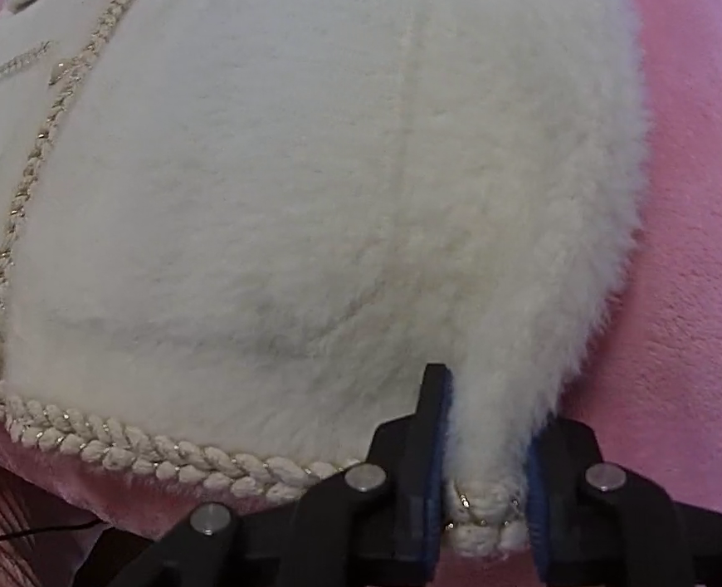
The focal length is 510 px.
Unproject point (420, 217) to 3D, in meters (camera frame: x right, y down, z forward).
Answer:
(0.015, -0.019, 0.124)

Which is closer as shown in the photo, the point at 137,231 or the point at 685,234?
the point at 685,234

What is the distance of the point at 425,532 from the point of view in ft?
0.238

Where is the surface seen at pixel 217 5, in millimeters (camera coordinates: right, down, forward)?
(-72, -125, 197)

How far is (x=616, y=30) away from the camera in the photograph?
12.2cm

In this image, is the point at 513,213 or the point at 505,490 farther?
the point at 513,213

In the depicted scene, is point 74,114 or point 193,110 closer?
point 193,110

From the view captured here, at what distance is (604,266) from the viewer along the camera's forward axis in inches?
4.02

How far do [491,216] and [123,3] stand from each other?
0.842ft

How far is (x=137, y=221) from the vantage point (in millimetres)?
163

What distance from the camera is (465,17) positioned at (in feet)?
0.473

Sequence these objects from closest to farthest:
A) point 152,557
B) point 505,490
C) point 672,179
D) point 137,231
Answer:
point 152,557, point 505,490, point 672,179, point 137,231

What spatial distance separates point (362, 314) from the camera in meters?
0.123

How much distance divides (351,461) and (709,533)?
0.079 meters

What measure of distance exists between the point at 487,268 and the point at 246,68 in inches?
4.63

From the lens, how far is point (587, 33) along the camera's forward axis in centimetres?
12.5

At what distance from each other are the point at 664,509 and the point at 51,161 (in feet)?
0.817

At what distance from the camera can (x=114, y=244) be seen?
0.164 metres

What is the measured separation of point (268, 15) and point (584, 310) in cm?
16.3

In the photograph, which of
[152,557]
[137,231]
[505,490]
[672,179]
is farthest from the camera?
[137,231]

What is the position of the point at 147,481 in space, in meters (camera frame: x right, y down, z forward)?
(-0.068, 0.057, 0.139)

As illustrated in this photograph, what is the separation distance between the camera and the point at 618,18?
124mm
